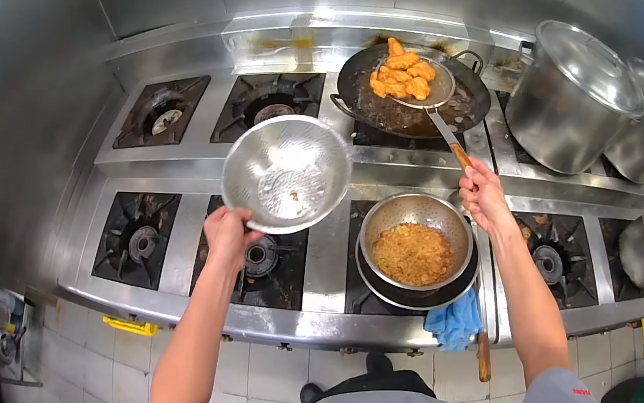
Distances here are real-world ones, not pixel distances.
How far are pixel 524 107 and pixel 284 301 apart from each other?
0.820 metres

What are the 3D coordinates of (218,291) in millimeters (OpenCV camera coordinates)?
(-146, 121, 396)

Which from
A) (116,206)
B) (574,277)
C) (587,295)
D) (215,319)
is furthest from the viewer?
(116,206)

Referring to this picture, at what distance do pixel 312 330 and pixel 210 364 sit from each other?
0.350 m

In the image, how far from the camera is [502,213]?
43.1cm

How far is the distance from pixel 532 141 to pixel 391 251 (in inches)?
20.44

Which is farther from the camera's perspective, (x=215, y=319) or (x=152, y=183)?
(x=152, y=183)

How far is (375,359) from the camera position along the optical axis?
127.2 cm

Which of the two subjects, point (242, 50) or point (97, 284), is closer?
point (97, 284)

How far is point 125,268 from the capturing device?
29.44 inches

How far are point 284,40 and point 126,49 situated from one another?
0.671 metres

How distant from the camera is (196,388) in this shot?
30.5cm

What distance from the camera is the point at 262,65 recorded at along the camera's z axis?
3.102ft

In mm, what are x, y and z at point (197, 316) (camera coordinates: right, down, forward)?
(-167, 147, 360)

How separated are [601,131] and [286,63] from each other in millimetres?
1019

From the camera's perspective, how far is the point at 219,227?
1.434 feet

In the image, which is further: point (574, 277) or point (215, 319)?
point (574, 277)

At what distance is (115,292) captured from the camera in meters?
0.702

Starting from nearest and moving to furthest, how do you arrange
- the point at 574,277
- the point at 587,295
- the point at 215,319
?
the point at 215,319 → the point at 587,295 → the point at 574,277

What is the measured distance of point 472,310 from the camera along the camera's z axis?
635 mm

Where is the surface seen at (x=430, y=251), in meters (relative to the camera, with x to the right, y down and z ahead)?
(0.248, 0.113, 0.669)

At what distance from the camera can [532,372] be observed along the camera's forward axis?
0.310m

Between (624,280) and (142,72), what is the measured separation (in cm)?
188.9
